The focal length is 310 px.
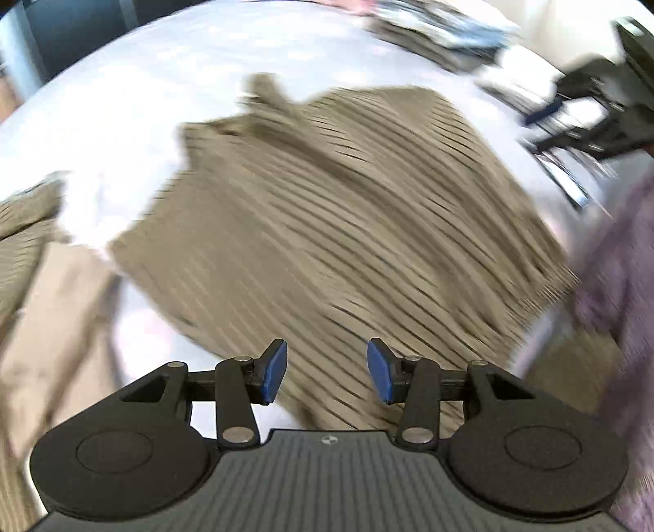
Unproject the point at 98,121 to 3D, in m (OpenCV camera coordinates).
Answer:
(-0.465, -0.312, 0.431)

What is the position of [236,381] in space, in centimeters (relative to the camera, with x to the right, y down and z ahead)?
(-2.7, 3.2, 8.5)

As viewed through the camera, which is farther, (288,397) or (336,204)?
(336,204)

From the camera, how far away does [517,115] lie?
452 millimetres

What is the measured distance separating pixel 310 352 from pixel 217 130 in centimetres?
28.7

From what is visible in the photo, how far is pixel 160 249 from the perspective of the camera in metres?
0.273

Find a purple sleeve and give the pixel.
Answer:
(621, 262)

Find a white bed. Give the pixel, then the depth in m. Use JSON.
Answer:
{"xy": [163, 82], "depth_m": 0.484}

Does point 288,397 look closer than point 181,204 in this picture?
Yes

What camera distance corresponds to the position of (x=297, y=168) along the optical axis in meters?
0.312

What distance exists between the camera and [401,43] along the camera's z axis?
57.9 cm

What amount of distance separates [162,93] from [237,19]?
563 millimetres

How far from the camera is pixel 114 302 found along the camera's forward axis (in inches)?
10.14

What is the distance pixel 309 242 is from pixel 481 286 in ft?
0.531

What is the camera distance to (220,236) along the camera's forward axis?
0.279 metres

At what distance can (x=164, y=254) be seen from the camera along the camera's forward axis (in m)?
0.270

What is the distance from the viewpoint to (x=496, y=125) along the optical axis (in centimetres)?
42.2

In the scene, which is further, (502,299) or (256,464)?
(502,299)

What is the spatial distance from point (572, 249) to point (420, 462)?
1.311ft
